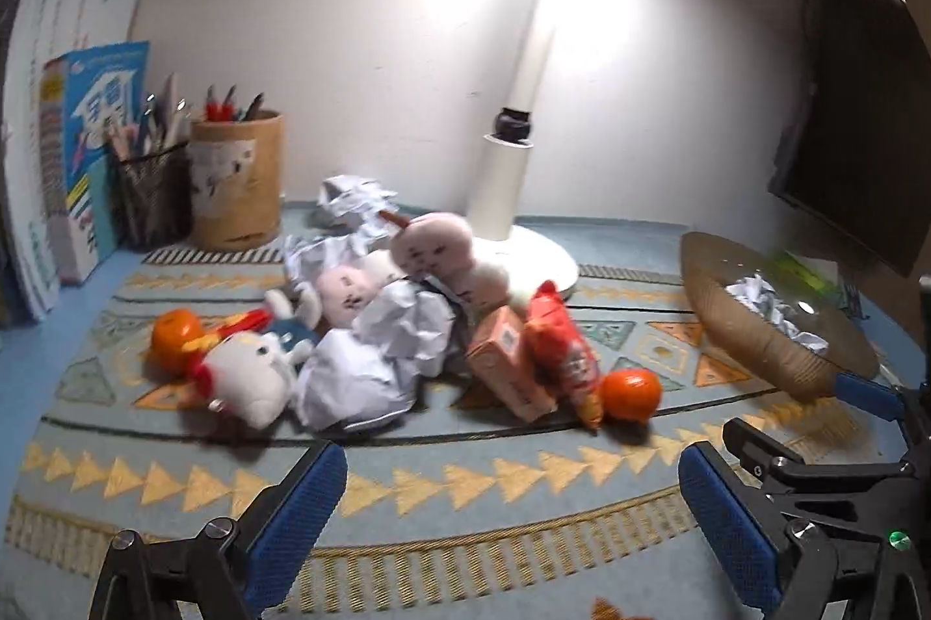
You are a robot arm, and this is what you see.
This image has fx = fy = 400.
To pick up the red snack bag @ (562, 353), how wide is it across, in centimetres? approx. 2.9 centimetres
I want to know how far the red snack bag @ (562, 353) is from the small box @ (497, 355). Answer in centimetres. approx. 3.6 centimetres
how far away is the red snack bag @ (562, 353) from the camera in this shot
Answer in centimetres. approx. 21.6 centimetres
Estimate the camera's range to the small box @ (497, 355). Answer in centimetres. approx. 20.7 centimetres
